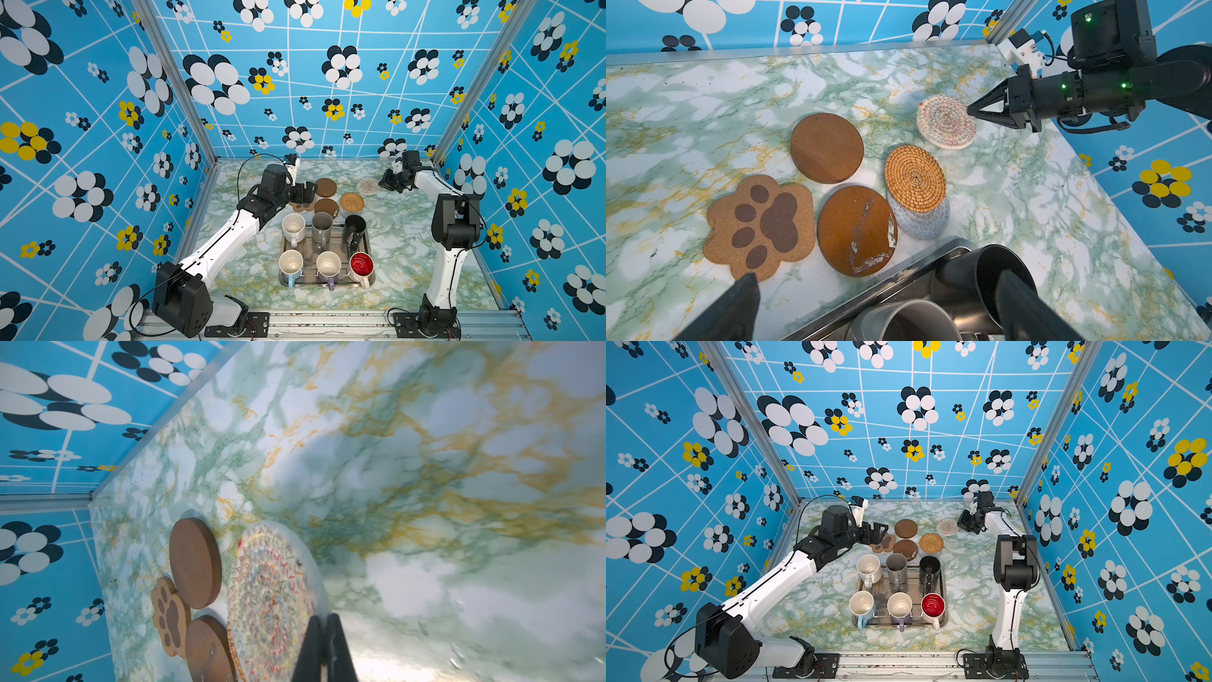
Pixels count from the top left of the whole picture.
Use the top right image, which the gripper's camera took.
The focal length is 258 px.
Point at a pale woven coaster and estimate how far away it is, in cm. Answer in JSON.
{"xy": [944, 120], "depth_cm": 43.8}
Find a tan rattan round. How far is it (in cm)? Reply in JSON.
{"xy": [914, 177], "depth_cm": 41.4}
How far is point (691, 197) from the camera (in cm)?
30.4
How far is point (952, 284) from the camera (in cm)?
30.6
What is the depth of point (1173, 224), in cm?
53.1
